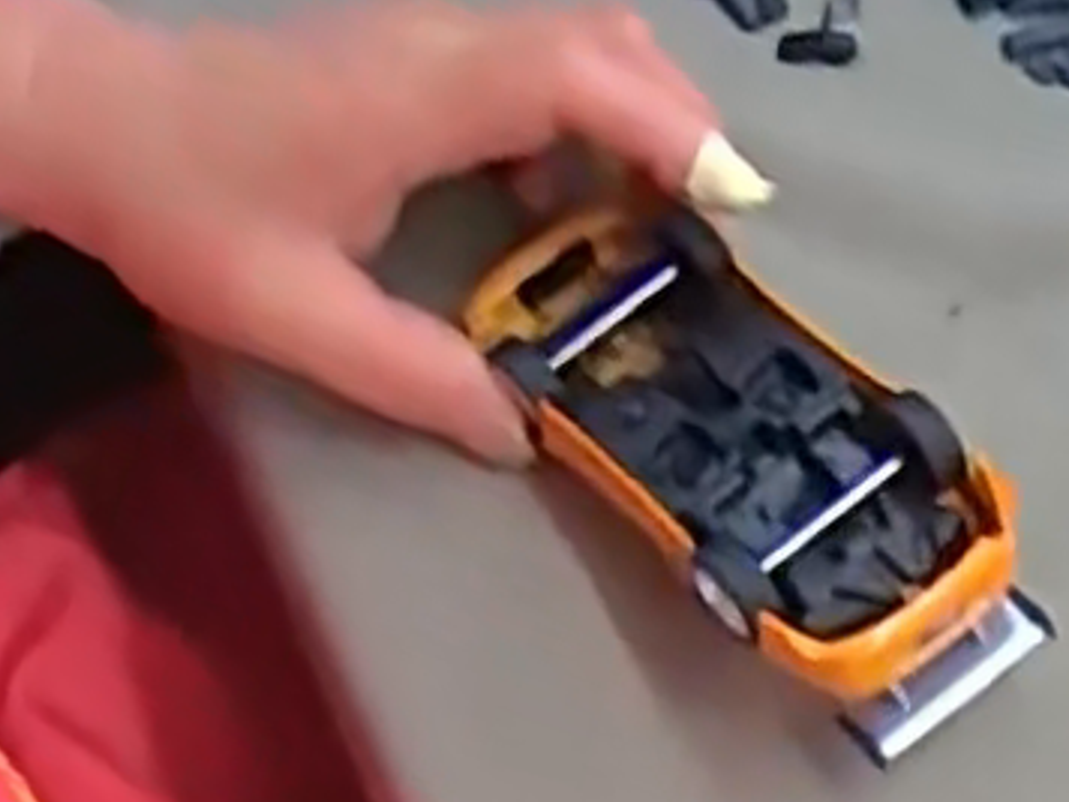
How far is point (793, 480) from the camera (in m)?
0.375
